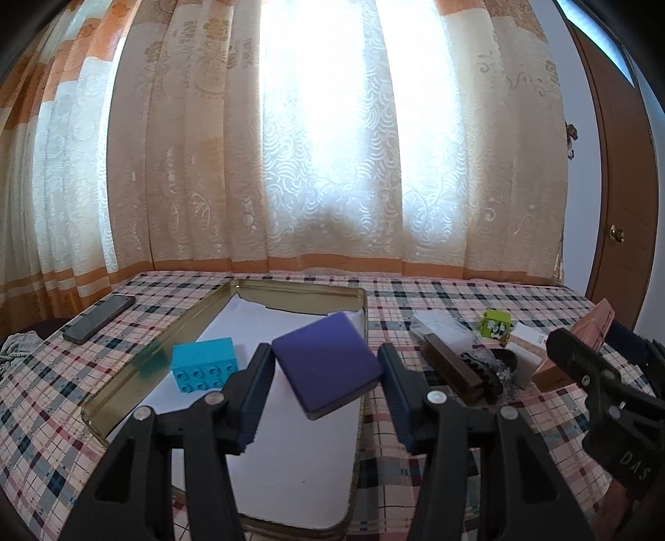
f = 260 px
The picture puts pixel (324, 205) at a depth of 49.9 centimetres.
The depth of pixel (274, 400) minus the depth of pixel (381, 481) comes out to 7.3 centimetres.
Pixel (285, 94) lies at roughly 37.6 centimetres from the camera.
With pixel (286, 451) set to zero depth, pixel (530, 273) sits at 33.5 centimetres.
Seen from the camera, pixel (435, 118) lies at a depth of 37.4 centimetres.
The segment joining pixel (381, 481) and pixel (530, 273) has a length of 62.4 centimetres.
